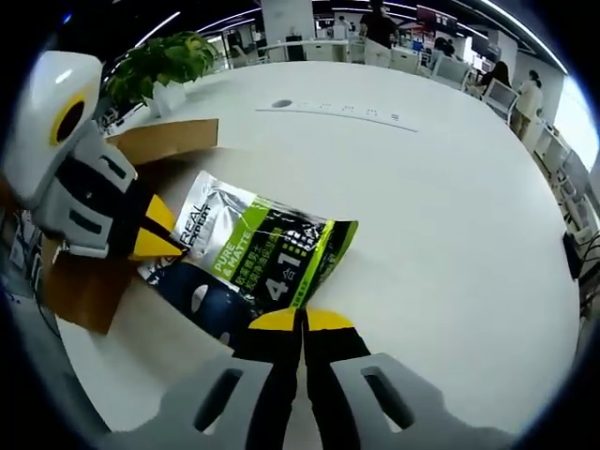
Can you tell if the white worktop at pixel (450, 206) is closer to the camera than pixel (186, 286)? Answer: no
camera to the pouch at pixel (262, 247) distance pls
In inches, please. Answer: 6in
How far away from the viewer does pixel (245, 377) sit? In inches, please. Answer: 2in
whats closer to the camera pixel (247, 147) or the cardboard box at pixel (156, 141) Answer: the cardboard box at pixel (156, 141)
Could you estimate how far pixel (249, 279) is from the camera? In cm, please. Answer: 14cm
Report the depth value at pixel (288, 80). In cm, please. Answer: 45cm
